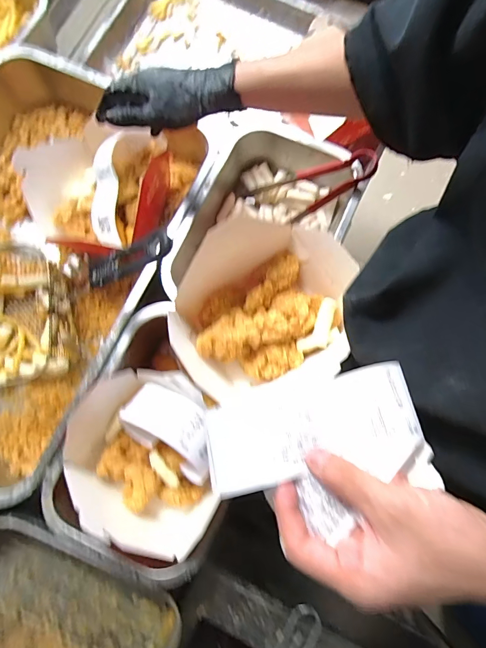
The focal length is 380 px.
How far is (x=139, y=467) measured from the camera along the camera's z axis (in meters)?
0.493

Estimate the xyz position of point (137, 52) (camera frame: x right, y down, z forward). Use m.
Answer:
(-0.218, -0.564, 0.783)

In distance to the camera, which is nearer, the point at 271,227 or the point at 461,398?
the point at 461,398

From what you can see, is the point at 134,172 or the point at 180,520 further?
the point at 134,172

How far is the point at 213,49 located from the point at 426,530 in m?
0.948

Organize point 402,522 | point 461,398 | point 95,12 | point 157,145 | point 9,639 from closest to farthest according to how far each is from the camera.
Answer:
1. point 402,522
2. point 461,398
3. point 9,639
4. point 157,145
5. point 95,12

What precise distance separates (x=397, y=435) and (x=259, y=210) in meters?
0.476

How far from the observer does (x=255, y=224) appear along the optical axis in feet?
1.332

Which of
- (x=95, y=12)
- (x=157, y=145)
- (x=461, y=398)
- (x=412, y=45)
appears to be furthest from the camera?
(x=95, y=12)

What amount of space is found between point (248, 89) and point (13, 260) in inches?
17.52

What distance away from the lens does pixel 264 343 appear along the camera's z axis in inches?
17.23

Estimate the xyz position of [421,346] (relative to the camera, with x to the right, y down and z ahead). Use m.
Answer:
(0.142, 0.018, 0.299)

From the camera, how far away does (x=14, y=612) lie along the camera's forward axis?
44.4 centimetres

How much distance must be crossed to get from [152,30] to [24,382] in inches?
29.79

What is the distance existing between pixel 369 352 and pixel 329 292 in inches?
5.97

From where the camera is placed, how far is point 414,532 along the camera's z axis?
20.5cm

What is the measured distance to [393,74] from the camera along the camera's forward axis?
0.320 meters

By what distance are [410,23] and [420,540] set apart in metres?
0.366

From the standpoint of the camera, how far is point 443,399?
265 mm

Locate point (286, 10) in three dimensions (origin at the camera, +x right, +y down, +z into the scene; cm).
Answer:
(8.8, -63.3, 76.0)

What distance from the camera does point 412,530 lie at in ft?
0.675

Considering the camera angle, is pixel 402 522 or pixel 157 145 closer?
pixel 402 522

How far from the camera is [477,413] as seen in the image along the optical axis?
0.241 metres
